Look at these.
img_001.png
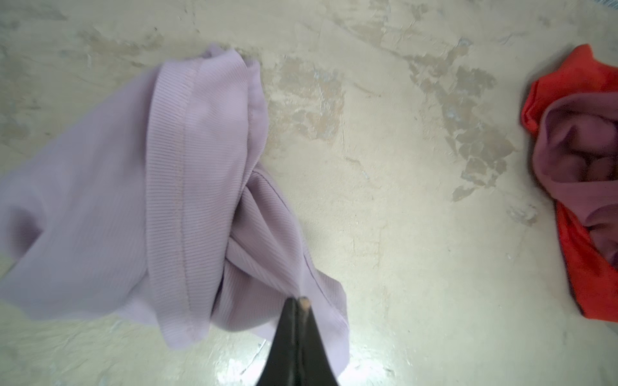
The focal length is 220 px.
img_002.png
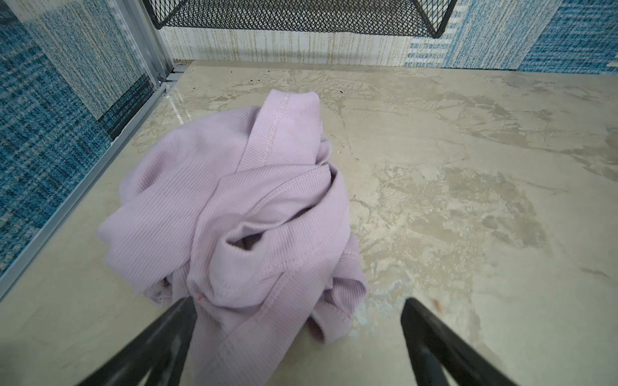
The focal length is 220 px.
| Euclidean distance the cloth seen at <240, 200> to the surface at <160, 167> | 56 millimeters. |
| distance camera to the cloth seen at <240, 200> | 143 millimeters. |
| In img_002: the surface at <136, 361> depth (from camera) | 63 millimeters. |
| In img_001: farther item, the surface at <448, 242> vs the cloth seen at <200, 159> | The surface at <448, 242>. |
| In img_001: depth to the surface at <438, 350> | 214 millimeters. |
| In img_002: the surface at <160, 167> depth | 142 millimeters. |
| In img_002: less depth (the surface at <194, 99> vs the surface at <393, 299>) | The surface at <393, 299>. |
